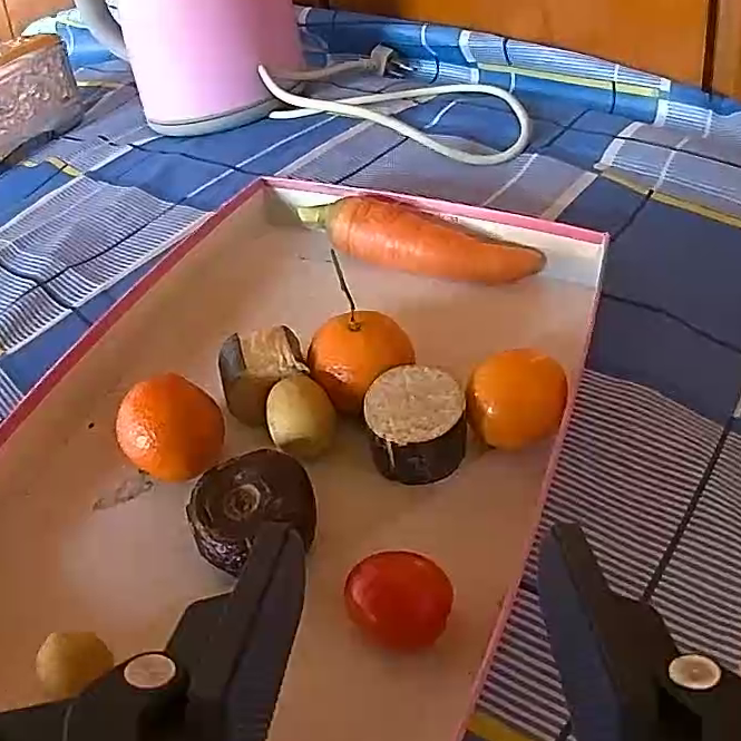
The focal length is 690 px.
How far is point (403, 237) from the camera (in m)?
0.320
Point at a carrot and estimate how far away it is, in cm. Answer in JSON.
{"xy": [376, 231], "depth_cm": 32.1}
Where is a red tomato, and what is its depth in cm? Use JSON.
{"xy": [400, 598], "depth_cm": 18.4}
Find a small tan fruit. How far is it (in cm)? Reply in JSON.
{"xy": [301, 417], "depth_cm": 23.5}
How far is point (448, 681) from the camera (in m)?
0.182
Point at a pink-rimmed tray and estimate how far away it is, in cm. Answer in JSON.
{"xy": [47, 537], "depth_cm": 22.0}
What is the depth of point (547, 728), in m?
0.171
